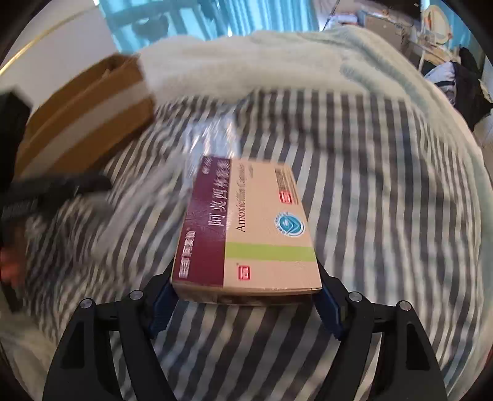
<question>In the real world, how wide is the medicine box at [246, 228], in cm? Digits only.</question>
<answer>7.5</answer>
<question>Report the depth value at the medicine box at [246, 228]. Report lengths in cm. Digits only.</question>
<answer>10.9</answer>
